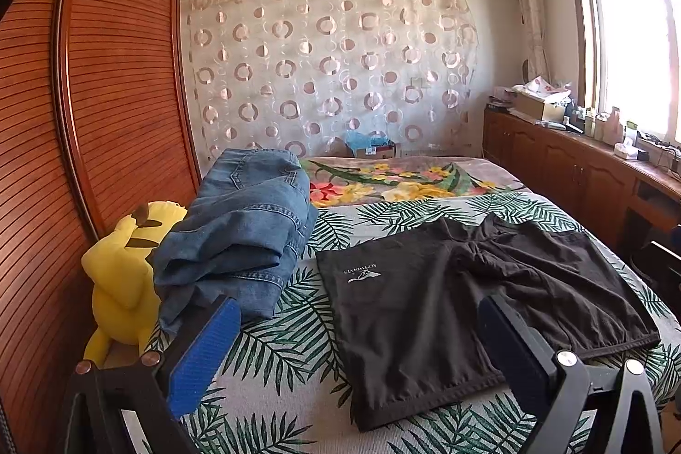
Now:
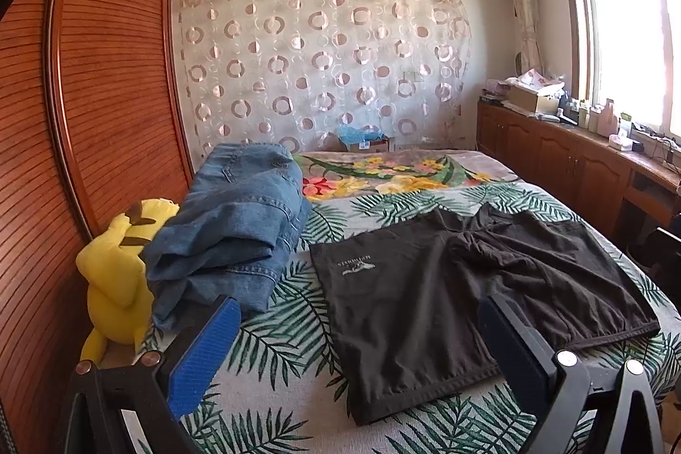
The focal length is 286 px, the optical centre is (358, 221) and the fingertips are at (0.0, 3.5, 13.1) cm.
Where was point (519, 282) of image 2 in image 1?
[523, 293]
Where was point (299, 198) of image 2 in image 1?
[307, 206]
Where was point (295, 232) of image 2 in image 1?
[302, 239]
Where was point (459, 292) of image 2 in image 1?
[462, 303]
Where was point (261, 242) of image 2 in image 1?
[269, 250]
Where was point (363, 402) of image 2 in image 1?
[366, 409]
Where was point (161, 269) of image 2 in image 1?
[169, 274]
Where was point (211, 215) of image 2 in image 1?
[220, 222]
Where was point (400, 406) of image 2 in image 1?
[402, 413]
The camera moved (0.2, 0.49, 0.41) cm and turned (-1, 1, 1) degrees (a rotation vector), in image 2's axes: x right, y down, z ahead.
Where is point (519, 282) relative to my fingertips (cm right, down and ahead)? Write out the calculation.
Same point in image 1: (523, 293)
Lens distortion: too large to triangulate
Depth by eye ≈ 27.9 cm
Right of the camera ≈ 18.1 cm
Down from the camera ≈ 6.9 cm
Offset = (right, down, depth) − fingertips = (18.1, 6.9, 27.9) − (0.0, 3.5, 13.1) = (18.1, 3.4, 14.8) cm
Between the fingers? no
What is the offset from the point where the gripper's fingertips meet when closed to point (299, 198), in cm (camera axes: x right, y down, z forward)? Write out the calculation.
Same point in image 1: (307, 206)
Lens distortion: small
Without the rotation = (307, 206) rotated by (1, -1, -1) degrees = (301, 202)
Shift in y = 202 − 198 = 4 px, too small to triangulate
Depth by eye ≈ 35.0 cm
Right of the camera ≈ -7.4 cm
Down from the camera ≈ -2.8 cm
Offset = (right, down, depth) − fingertips = (-7.4, -2.8, 35.0) − (0.0, 3.5, 13.1) = (-7.4, -6.3, 21.9) cm
Between the fingers? no
